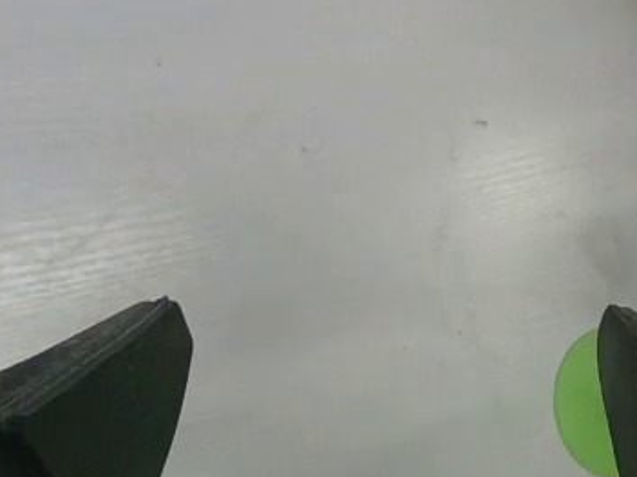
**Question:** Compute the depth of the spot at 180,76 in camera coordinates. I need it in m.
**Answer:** Its depth is about 0.338 metres.

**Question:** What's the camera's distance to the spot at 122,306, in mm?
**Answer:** About 317 millimetres from the camera.

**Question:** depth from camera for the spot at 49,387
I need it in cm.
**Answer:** I'd estimate 10.3 centimetres.

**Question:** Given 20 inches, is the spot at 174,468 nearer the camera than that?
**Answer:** Yes

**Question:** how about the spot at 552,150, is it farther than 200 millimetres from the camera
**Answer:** Yes

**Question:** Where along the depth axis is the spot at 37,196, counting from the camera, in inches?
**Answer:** 12.4 inches, roughly.

